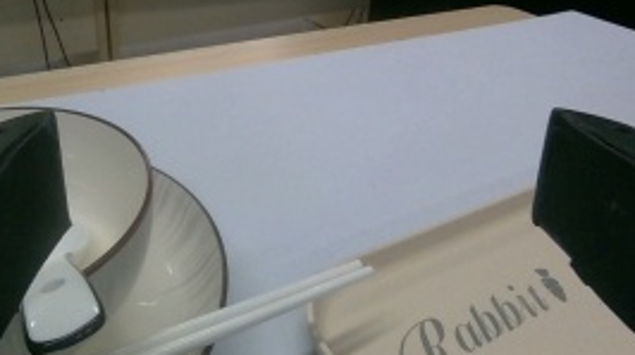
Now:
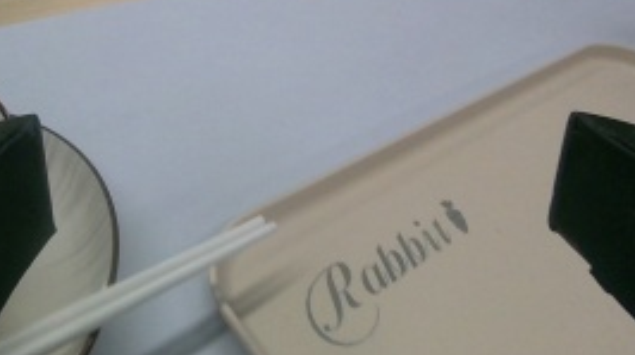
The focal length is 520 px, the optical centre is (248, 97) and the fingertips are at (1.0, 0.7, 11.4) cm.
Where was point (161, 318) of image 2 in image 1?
[265, 347]
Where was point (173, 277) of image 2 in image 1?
[276, 307]
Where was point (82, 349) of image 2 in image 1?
out of view
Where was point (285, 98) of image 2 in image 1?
[374, 161]
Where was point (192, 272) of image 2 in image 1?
[297, 302]
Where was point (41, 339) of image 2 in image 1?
[156, 349]
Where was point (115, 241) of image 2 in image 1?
[226, 271]
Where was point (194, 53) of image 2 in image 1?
[285, 117]
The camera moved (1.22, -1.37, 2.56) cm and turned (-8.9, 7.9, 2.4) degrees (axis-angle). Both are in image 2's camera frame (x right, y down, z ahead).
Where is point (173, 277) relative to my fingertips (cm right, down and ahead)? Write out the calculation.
Match in image 1: (276, 307)
Lens distortion: small
Without the rotation = (276, 307) rotated by (8.9, -7.9, -2.4) degrees = (211, 218)
Shift in y = 218 - 277 = -59 px
Pixels from centre = 218 - 97 = 121 px
Depth = (focal length · move down - pixels from centre · move ahead) / shift = (520 · (-1.37) - 121 · 2.56) / (-59) = (-712.4 - 309.76) / (-59) = -1022.16 / (-59) = 17.3 cm
Right of the camera = (x - centre x) · depth / focal length = (173 - 248) · 17.3 / 520 = -2.5 cm
Down from the camera = (y - centre y) · depth / focal length = (277 - 97) · 17.3 / 520 = 6.0 cm
From the fingertips = (right, down, depth) - fingertips = (-2.5, 6.0, 17.3) - (1.0, 0.7, 11.4) = (-3.5, 5.3, 5.9) cm
Would closing now pinch that exact spot? no
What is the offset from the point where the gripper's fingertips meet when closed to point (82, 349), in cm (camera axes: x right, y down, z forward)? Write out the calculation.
Match in image 1: out of view, so can't triangulate
Depth ≈ 15.2 cm
Right of the camera = (x - centre x) · depth / focal length = (82 - 248) · 15.2 / 520 = -4.9 cm
Down from the camera = (y - centre y) · depth / focal length = (349 - 97) · 15.2 / 520 = 7.4 cm
From the fingertips = (right, down, depth) - fingertips = (-4.9, 7.4, 15.2) - (1.0, 0.7, 11.4) = (-5.9, 6.7, 3.8) cm
Would closing now pinch that exact spot? no
